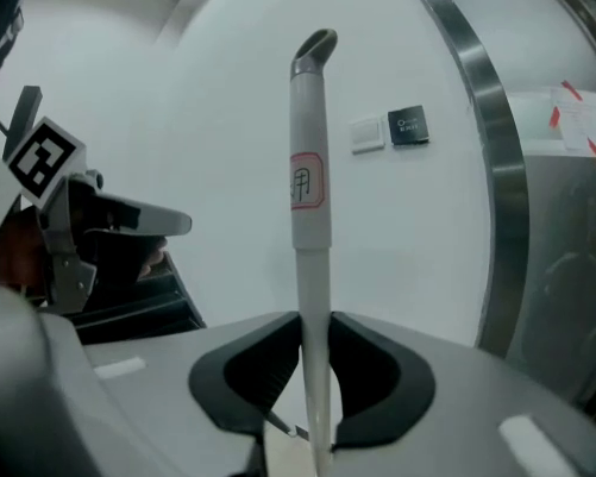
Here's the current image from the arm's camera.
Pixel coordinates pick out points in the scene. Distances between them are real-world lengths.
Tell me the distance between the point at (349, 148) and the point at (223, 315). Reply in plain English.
I get 94.6 centimetres.
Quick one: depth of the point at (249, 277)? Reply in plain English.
Approximately 71.4 centimetres.
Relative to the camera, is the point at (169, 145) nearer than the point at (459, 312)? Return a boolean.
False
